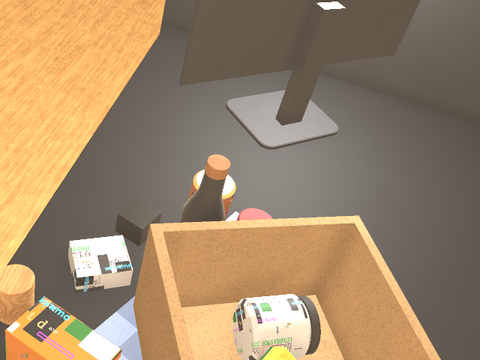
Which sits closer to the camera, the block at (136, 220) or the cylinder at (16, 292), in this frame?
the cylinder
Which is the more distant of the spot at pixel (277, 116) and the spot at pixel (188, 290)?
the spot at pixel (277, 116)
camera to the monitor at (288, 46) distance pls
1104 mm
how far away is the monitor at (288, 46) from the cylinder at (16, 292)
672 mm
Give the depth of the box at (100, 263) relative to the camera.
806 mm
